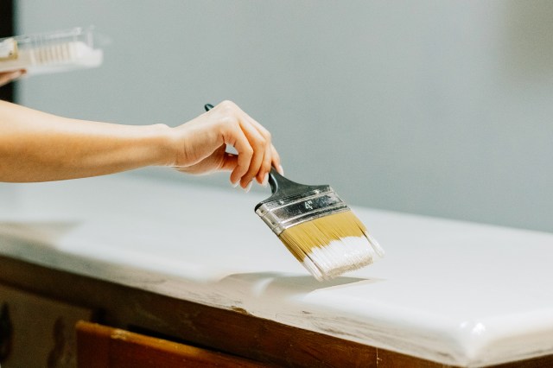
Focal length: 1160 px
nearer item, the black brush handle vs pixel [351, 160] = black brush handle
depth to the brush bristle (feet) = 4.5
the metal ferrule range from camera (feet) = 4.6
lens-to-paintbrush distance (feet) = 4.5
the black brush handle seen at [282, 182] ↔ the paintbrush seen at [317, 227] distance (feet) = 0.3
